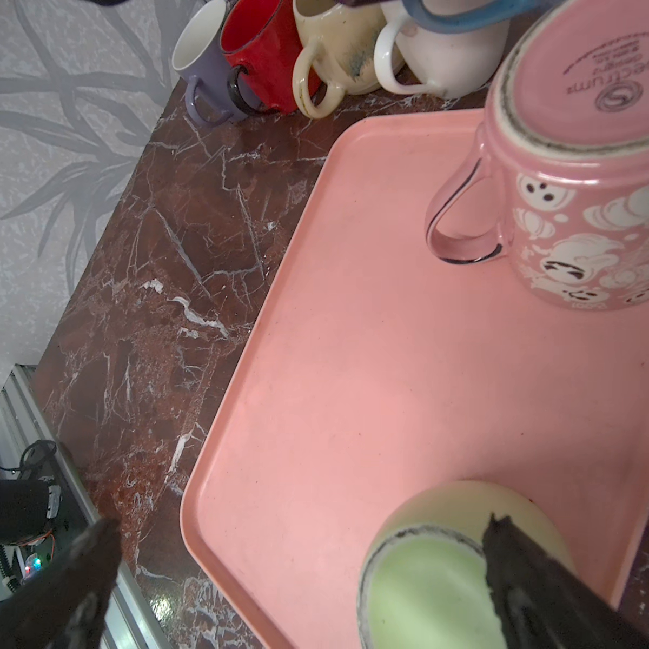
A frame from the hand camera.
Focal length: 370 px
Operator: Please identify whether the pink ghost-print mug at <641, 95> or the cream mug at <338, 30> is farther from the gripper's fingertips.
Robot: The cream mug
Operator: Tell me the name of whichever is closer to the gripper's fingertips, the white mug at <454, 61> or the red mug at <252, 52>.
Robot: The white mug
